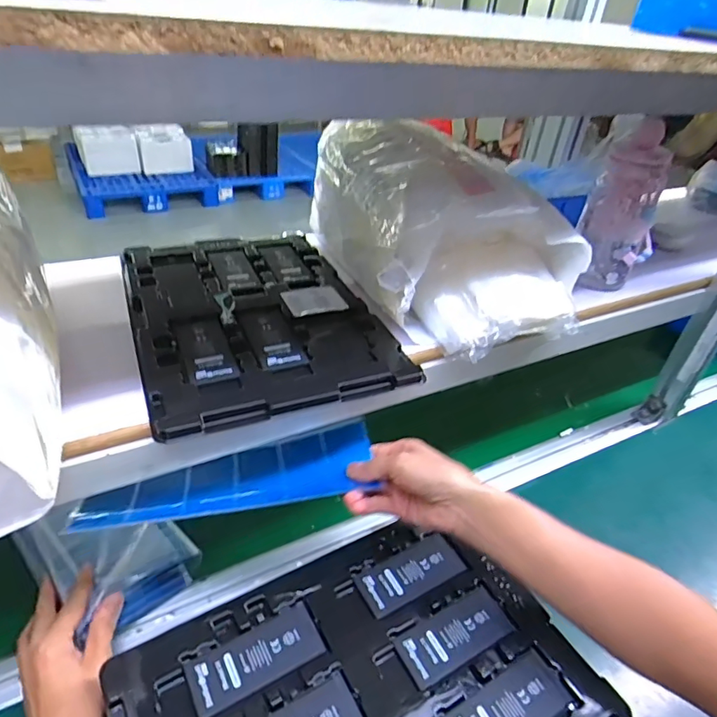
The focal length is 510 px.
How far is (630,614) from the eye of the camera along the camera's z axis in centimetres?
37.7

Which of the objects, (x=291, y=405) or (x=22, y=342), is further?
(x=291, y=405)

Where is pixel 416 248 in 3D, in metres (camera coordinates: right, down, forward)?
(0.051, -0.097, 0.451)

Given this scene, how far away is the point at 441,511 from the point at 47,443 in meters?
0.295

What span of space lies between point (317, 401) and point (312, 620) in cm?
17.9

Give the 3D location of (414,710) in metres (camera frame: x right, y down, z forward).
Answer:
(0.041, 0.258, 0.373)

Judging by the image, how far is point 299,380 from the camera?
0.441m

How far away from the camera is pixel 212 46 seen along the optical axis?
235mm

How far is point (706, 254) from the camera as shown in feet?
2.232

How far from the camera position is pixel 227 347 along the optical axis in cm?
46.8

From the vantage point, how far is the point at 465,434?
38.83 inches

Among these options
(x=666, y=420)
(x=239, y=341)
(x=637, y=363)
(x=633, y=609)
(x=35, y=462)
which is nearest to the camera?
(x=35, y=462)

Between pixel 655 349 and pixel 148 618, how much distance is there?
1.005 metres

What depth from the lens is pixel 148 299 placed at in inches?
20.29

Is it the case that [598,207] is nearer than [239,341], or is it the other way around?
[239,341]

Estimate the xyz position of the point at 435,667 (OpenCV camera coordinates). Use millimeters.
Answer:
(60, 242, 401)

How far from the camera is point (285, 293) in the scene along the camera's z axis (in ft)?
1.796

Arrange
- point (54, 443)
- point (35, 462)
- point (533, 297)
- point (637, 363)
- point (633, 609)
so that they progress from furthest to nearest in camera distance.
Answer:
point (637, 363) > point (533, 297) > point (633, 609) > point (54, 443) > point (35, 462)

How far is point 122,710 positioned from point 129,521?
12.9 cm

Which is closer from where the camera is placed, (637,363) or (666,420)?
(666,420)

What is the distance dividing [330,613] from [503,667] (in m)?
0.143

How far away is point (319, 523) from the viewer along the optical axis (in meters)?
0.595

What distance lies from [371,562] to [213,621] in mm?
142
